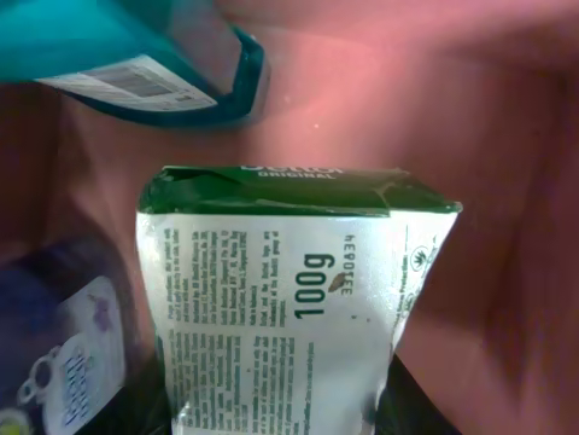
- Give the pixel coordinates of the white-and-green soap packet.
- [287, 290]
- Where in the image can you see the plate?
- I'd need a view that shows the plate, and this one doesn't.
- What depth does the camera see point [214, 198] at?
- The scene depth at point [214, 198] is 62 millimetres.
